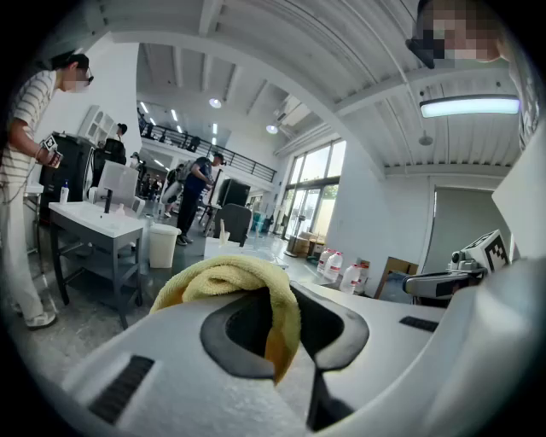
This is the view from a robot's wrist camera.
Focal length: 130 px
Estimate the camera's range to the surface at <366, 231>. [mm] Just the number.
2598

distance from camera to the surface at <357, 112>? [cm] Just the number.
140.3

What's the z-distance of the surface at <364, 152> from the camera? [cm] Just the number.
186.7

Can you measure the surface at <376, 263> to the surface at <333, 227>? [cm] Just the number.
145.4

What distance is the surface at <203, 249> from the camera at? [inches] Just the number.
75.4

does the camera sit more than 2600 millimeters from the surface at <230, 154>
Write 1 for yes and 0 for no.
1

